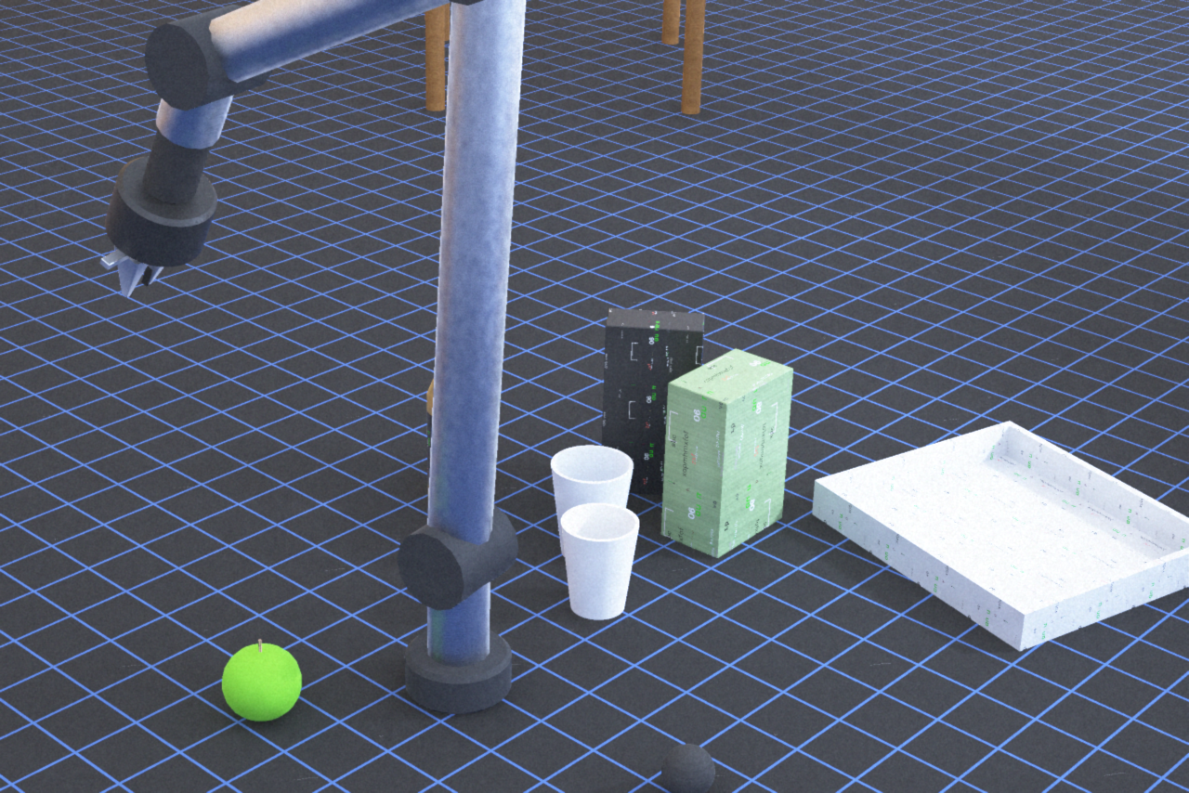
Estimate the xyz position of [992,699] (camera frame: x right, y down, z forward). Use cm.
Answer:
(32.0, 24.3, 161.7)

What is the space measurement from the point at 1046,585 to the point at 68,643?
840 mm

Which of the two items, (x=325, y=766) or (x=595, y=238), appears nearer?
(x=325, y=766)

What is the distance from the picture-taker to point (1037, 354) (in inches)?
88.07

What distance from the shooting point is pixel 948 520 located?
1879mm

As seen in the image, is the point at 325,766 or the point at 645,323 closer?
the point at 325,766

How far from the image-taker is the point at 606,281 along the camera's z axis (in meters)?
2.39

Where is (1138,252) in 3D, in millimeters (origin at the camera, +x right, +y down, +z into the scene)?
(684, -182, 2531)

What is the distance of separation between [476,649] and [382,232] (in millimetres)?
1042

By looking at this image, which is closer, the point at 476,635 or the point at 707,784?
the point at 707,784

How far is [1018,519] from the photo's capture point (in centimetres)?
188.4

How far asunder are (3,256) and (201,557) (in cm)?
78.7

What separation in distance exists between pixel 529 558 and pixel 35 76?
5.360 ft

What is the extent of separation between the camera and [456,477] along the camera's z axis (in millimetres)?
1501

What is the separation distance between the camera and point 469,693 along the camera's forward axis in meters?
1.57

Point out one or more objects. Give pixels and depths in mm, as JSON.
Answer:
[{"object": "tray", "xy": [1012, 532], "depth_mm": 1861}]

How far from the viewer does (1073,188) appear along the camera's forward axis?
8.993 ft

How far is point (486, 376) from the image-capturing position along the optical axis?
1.47 m
